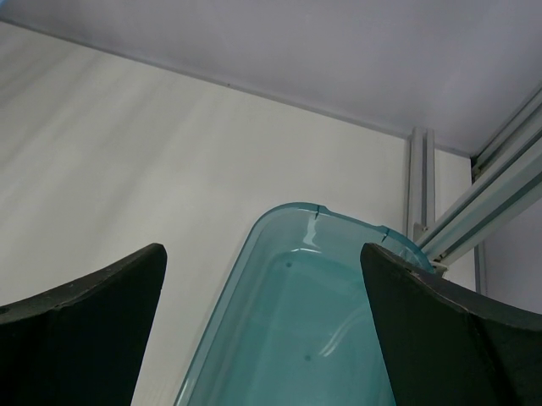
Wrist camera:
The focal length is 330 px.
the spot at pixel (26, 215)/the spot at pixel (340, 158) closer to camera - The spot at pixel (26, 215).
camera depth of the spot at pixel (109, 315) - 4 in.
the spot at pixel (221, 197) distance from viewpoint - 22 in.
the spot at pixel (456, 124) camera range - 26 in.
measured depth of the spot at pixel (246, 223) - 21 in.
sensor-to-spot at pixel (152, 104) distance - 26 in.
